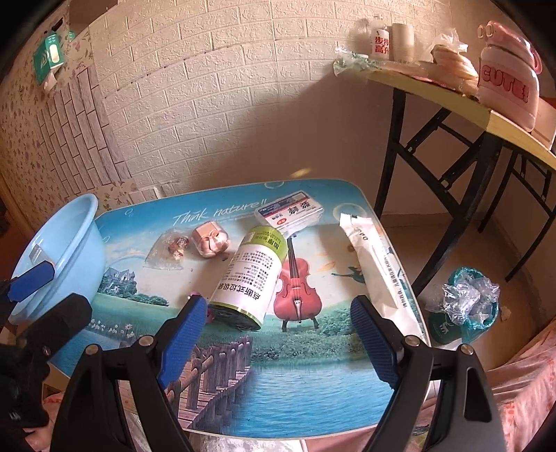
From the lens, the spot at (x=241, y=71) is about 0.517 meters away.
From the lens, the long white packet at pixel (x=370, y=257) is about 0.200 meters away.
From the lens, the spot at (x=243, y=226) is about 0.288 meters away.
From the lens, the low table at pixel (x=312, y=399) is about 0.133 meters away.
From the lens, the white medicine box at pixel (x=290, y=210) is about 0.264 meters away.
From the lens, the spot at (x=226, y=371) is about 0.155 meters away.
